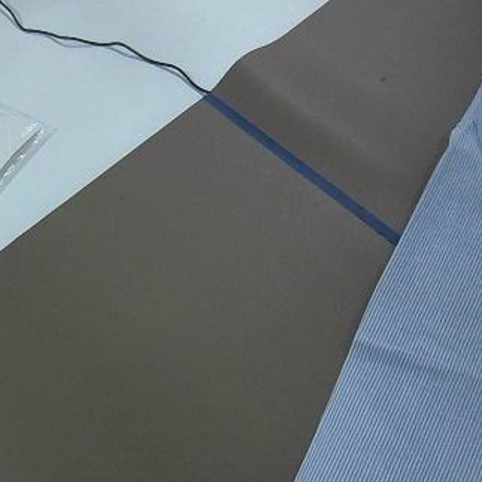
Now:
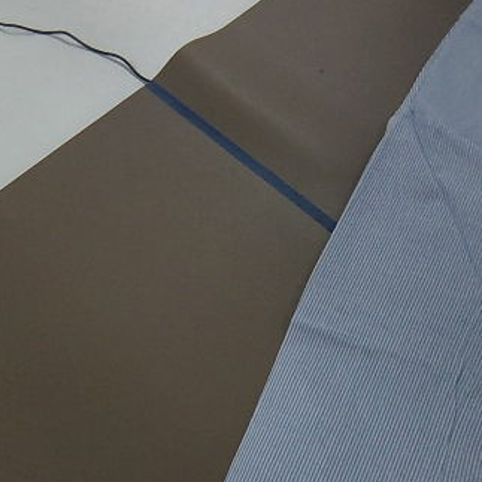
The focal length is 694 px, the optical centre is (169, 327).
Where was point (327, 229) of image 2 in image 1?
[389, 242]
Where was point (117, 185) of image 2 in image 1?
[175, 201]
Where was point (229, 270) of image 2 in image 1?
[289, 287]
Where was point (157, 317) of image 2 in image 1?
[216, 334]
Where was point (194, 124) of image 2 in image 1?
[253, 138]
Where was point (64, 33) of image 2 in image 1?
[121, 44]
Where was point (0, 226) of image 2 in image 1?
[61, 242]
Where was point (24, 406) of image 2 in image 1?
[85, 422]
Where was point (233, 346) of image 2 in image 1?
[293, 365]
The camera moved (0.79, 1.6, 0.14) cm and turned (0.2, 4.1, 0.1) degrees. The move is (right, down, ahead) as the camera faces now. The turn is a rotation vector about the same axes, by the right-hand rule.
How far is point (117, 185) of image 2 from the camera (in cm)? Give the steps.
Same point in image 1: (175, 201)
Lens distortion: small
Without the rotation = (175, 201) rotated by (-0.2, -4.1, -0.1) degrees = (125, 203)
Shift in y = 203 - 185 = 18 px
Pixels from centre = 203 - 327 = -124 px
Depth = (focal length * move down - pixels from centre * move ahead) / shift = (694 * 1.6 - (-124) * 0.14) / 18 = (1110.4 - (-17.36)) / 18 = 1127.76 / 18 = 62.7 cm
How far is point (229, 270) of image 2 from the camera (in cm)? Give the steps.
Same point in image 1: (289, 287)
Lens distortion: small
Without the rotation = (289, 287) rotated by (-0.2, -4.1, -0.1) degrees = (238, 290)
Shift in y = 290 - 270 = 20 px
Pixels from centre = 290 - 327 = -37 px
Depth = (focal length * move down - pixels from centre * move ahead) / shift = (694 * 1.6 - (-37) * 0.14) / 20 = (1110.4 - (-5.18)) / 20 = 1115.58 / 20 = 55.8 cm
